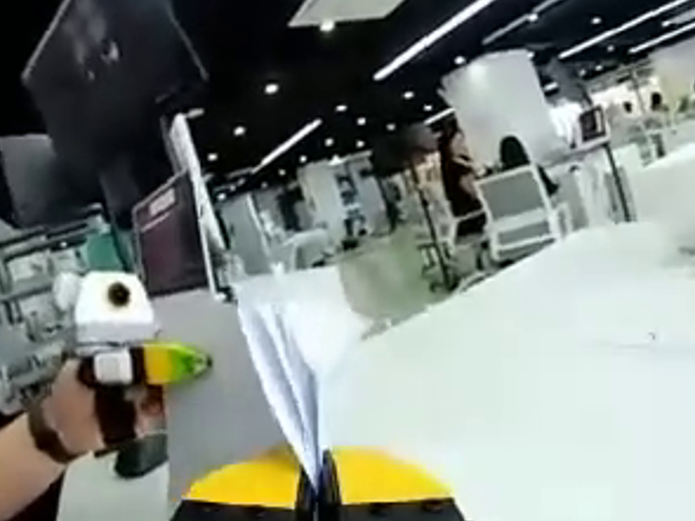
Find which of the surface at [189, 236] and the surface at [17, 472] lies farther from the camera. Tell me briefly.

Probably the surface at [189, 236].

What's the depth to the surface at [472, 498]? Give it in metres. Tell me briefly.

About 0.319 m.

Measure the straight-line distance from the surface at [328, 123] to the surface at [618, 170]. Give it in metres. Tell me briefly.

That's roughly 3.037 m.

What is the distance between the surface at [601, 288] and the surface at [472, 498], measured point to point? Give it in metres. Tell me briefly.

0.473 m

